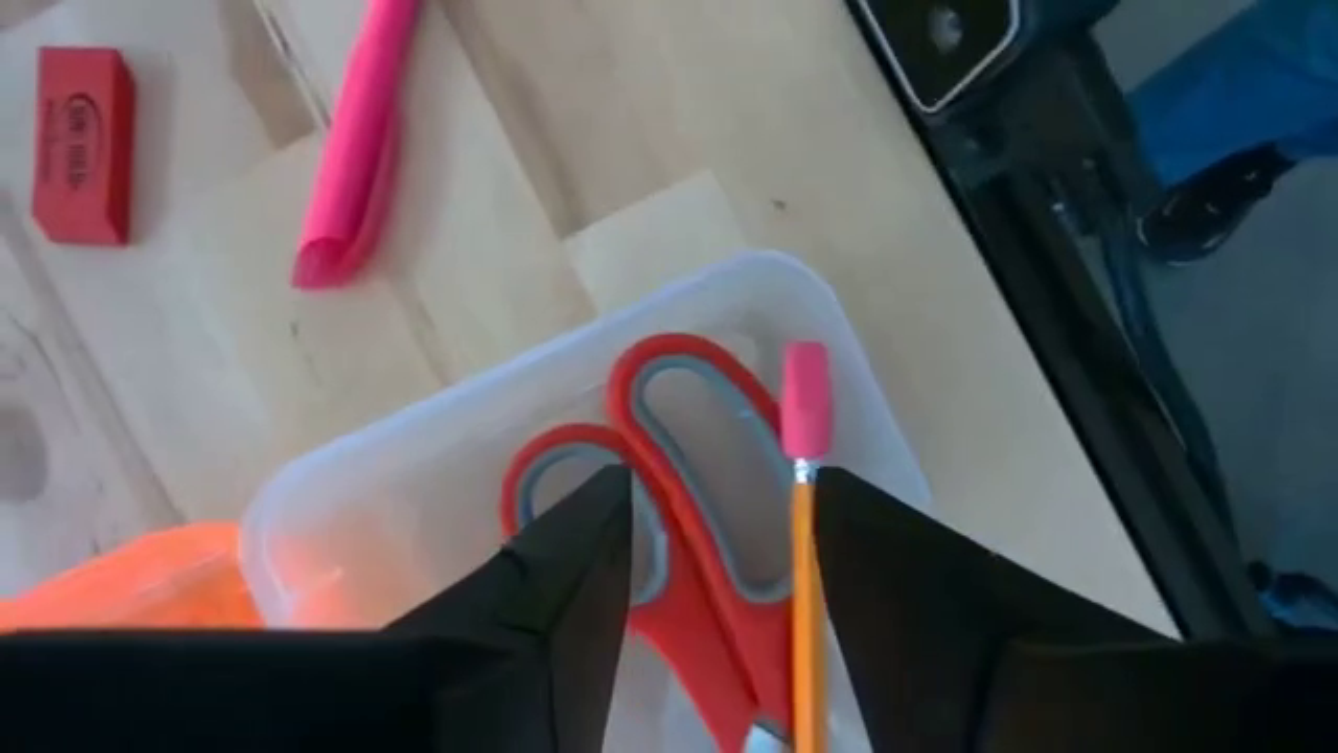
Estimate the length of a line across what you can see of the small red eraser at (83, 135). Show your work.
Physical size ≈ 4.8 cm
Edges: (80, 243), (87, 48)
Size in the image = √((87 − 80)² + (243 − 48)²) = 195 px
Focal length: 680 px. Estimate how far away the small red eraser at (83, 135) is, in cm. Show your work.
Distance = focal length × physical size ÷ size in the image = 680 × 4.8 ÷ 195 = 16.7 cm
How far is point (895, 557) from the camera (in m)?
0.08
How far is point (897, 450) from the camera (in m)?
0.16
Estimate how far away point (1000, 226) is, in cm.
16.2
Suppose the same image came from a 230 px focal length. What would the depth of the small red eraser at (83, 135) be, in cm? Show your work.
Distance = focal length × physical size ÷ size in the image = 230 × 4.8 ÷ 195 = 5.7 cm
